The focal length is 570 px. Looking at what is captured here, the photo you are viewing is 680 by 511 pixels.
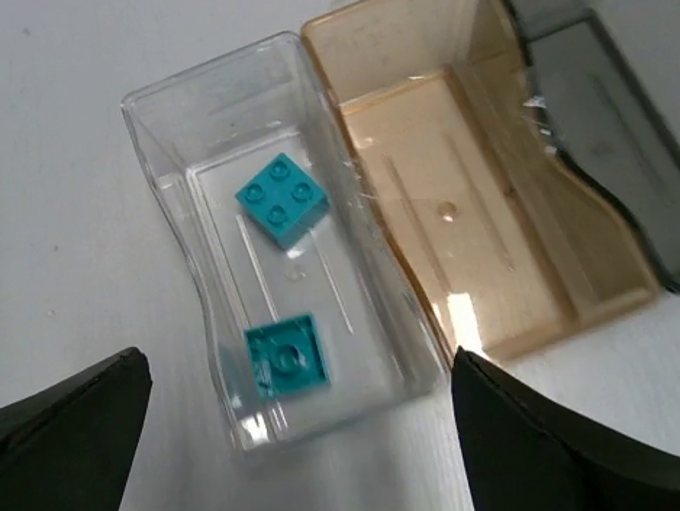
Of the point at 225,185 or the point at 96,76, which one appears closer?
the point at 225,185

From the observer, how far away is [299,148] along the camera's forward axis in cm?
28.3

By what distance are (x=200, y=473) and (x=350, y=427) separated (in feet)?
0.228

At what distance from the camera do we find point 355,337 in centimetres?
25.6

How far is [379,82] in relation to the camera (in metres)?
0.268

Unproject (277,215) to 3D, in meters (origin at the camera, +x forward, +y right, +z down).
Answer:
(0.253, -0.028, -0.017)

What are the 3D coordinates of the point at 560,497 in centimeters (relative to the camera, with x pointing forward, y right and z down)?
(8.2, 3.3, 3.6)

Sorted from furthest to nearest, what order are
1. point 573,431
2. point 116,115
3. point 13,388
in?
point 116,115 → point 13,388 → point 573,431

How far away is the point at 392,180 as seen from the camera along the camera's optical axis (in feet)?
0.907

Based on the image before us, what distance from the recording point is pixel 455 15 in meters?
0.245

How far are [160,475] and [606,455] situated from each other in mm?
213

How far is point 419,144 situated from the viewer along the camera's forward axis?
281mm

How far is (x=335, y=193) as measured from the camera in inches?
10.89

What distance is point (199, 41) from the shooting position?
309 millimetres

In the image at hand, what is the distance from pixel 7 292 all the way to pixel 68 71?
0.124m

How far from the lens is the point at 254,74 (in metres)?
0.235

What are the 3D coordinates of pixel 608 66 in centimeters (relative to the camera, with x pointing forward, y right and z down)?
(28.3, 12.9, -9.1)

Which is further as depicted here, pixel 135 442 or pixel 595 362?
pixel 595 362

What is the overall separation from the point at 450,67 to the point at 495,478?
21.5 cm

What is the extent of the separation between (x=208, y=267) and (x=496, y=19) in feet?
0.553

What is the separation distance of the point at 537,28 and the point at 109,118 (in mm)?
217

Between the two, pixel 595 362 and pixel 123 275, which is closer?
pixel 595 362

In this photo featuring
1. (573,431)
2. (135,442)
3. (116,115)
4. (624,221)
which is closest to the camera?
(573,431)
